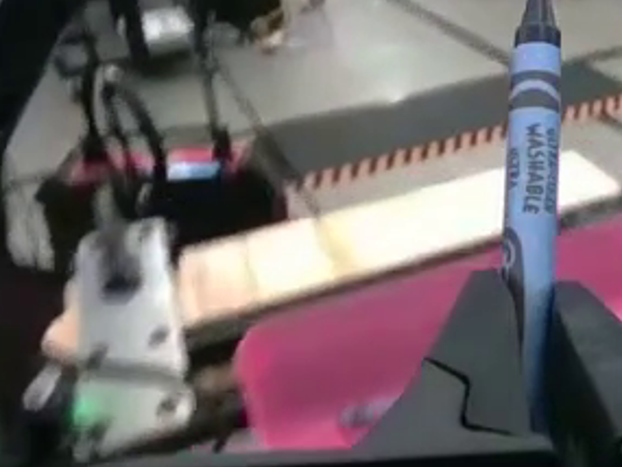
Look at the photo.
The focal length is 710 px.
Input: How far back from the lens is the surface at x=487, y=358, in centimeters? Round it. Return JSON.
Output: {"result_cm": 7}
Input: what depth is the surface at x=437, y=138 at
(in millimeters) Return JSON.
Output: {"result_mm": 2438}
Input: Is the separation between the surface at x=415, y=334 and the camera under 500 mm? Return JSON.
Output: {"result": true}
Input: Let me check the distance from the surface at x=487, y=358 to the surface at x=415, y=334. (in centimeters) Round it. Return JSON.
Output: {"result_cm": 28}
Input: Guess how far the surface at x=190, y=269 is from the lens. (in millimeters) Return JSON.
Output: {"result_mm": 491}
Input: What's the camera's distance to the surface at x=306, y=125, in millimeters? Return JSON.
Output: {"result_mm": 2706}
